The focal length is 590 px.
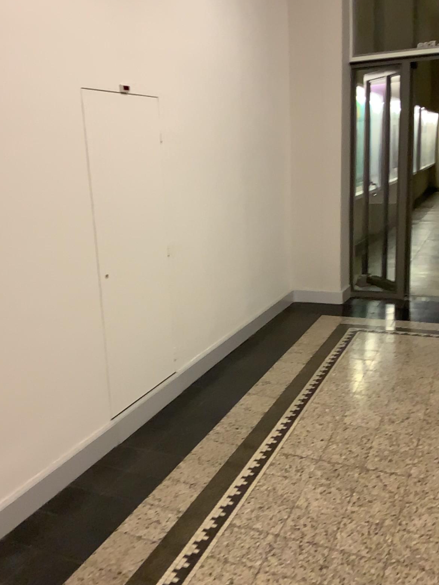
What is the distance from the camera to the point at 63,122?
2556 millimetres

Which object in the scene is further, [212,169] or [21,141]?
[212,169]

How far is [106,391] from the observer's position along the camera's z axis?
3004mm

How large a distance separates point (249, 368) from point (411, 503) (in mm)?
1685

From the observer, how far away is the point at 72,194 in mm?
2650

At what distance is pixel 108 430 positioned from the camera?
3.01m

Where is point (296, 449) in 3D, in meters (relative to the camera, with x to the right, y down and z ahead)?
(0.38, 0.77, 2.92)

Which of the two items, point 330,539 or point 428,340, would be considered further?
point 428,340

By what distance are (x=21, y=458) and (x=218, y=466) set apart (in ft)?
2.91

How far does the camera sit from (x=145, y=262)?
3.26 m

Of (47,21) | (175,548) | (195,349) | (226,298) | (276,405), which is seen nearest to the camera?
(175,548)

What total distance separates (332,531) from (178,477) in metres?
0.74

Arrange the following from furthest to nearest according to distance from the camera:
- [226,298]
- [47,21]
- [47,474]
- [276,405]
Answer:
[226,298] > [276,405] > [47,474] > [47,21]

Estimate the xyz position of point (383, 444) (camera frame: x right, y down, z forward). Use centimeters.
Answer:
(80, 74, 293)

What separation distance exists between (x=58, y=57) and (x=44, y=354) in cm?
126

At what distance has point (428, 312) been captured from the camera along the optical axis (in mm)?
5017

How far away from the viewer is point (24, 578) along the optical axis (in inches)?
82.0

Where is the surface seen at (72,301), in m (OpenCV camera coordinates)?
(-0.67, 0.04, 2.70)

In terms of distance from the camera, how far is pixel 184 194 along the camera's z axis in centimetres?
365

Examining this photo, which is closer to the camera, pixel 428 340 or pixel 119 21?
pixel 119 21

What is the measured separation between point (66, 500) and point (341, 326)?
287 cm

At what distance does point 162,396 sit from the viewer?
345 cm

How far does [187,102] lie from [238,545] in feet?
8.26
